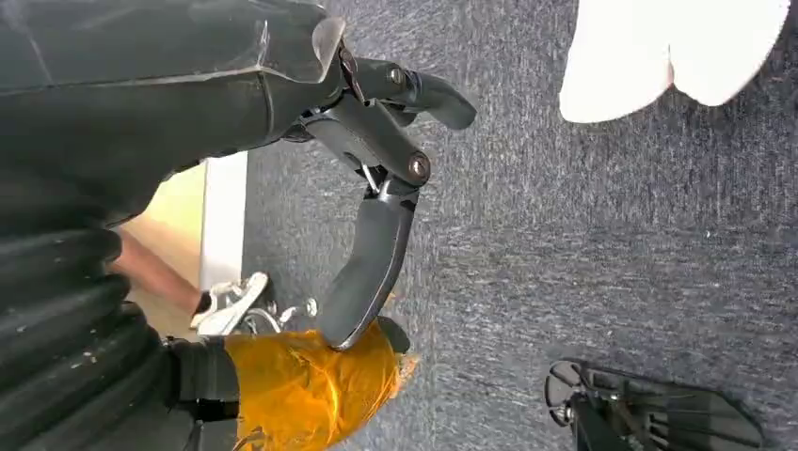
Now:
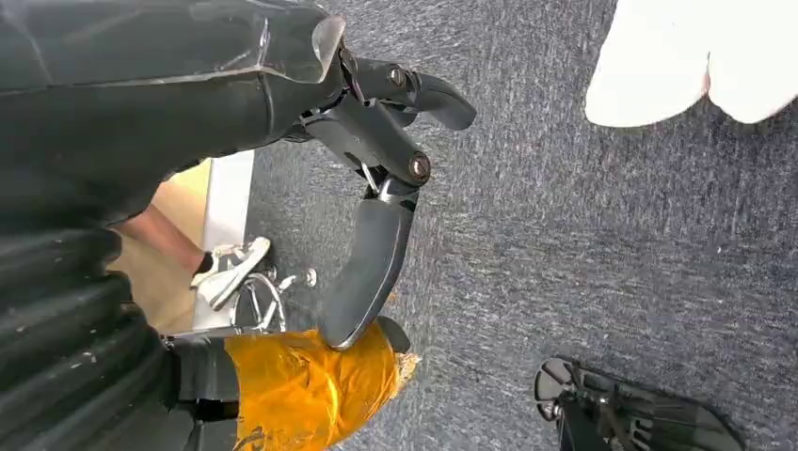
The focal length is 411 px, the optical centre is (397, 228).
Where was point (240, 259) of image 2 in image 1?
[238, 296]
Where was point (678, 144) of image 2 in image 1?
[655, 136]
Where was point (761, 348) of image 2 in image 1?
[763, 327]
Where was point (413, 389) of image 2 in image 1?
[423, 410]
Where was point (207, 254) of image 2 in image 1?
[205, 293]
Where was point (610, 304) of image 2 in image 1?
[610, 301]
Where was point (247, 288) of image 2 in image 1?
[247, 325]
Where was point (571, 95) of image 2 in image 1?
[548, 101]
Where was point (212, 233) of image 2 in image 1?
[209, 273]
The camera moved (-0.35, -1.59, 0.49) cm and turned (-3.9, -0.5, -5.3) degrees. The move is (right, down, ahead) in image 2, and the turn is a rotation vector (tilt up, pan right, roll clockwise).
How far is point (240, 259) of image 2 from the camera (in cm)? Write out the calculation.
Same point in image 1: (238, 296)
Lens distortion: small
Corrected for the turn = (238, 296) rotated by (3.9, 0.5, 5.3) degrees = (239, 253)
Disparity in y = 253 - 259 = -6 px, too small to triangulate
Depth by eye: about 117.5 cm
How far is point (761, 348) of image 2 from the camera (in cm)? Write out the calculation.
Same point in image 1: (763, 327)
Lens distortion: small
Corrected for the turn = (763, 327) rotated by (3.9, 0.5, 5.3) degrees = (754, 332)
Disparity in y = 332 - 348 = -16 px
Pixels from centre = 332 - 228 = 104 px
Depth = (focal length * move down - pixels from centre * move ahead) / disparity = (411 * (-1.59) - 104 * 0.49) / (-16) = (-653.49 - 50.96) / (-16) = -704.45 / (-16) = 44.0 cm
